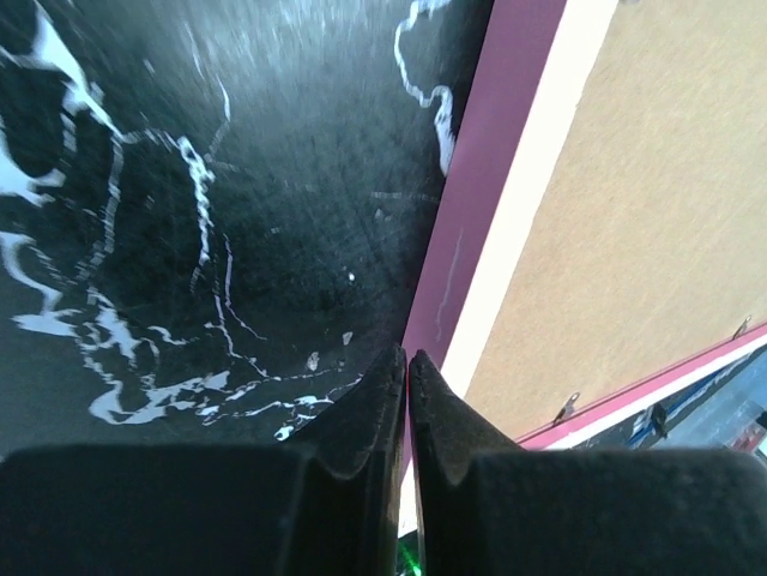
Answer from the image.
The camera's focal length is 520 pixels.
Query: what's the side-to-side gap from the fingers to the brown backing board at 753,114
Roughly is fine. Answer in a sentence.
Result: The side offset from the fingertips to the brown backing board at 753,114 works out to 13 centimeters to the right.
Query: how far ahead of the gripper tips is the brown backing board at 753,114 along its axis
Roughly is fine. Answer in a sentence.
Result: The remaining forward travel before the fingers are even with the brown backing board at 753,114 is 10 centimeters.
